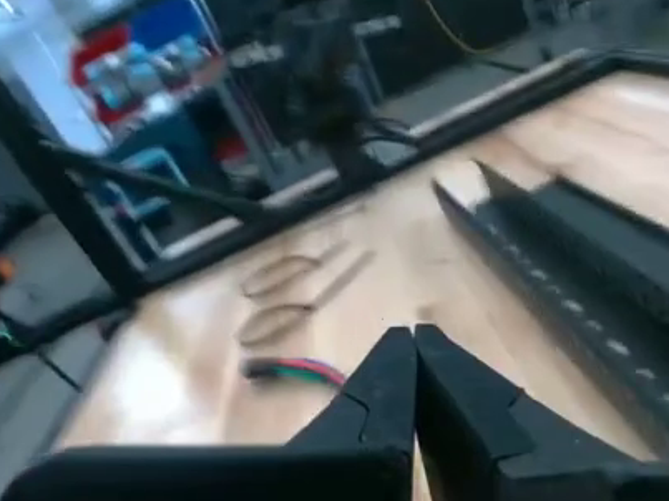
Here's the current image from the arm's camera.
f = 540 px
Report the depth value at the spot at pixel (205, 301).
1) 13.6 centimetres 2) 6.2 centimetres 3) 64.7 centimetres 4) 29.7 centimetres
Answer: 3) 64.7 centimetres
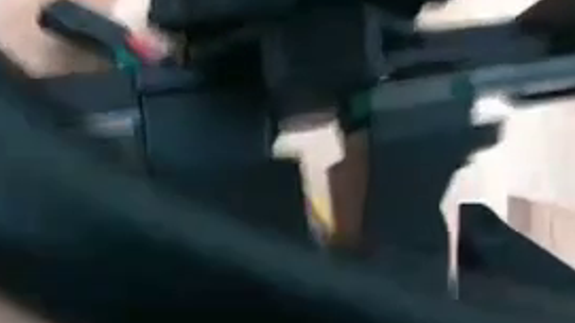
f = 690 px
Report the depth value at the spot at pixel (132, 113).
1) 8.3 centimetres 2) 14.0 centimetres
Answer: 2) 14.0 centimetres
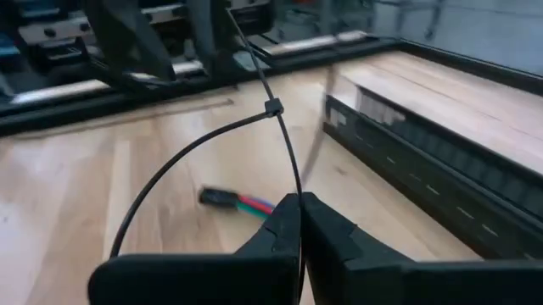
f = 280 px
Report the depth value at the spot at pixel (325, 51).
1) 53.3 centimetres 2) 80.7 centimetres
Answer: 1) 53.3 centimetres
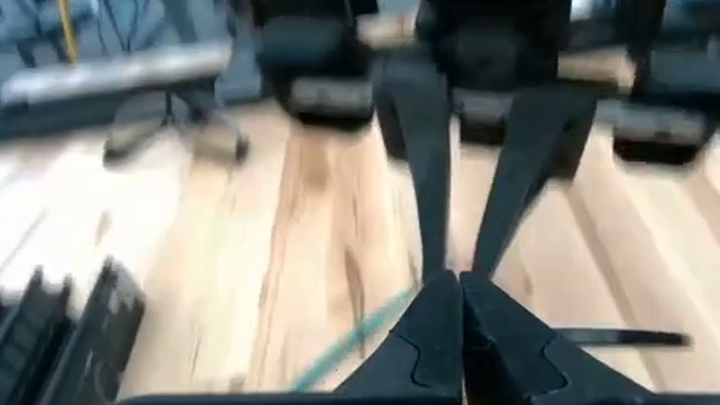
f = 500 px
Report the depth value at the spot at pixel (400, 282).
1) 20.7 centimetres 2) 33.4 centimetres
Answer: 2) 33.4 centimetres
